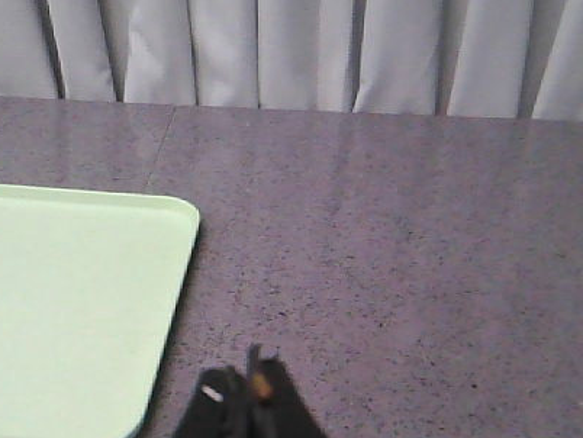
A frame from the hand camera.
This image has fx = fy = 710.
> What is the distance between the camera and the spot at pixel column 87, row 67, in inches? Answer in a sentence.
The z-distance from the camera to the spot at pixel column 87, row 67 is 29.7 inches.
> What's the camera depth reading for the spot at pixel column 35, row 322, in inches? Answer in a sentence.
Measured from the camera, the spot at pixel column 35, row 322 is 17.6 inches away.
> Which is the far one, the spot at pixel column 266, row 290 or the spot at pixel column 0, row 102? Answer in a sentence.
Out of the spot at pixel column 266, row 290 and the spot at pixel column 0, row 102, the one further from the camera is the spot at pixel column 0, row 102.
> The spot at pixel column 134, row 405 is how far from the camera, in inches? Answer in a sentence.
From where the picture was taken, the spot at pixel column 134, row 405 is about 15.3 inches away.
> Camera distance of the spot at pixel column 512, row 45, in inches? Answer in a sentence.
The spot at pixel column 512, row 45 lies at roughly 28.6 inches from the camera.
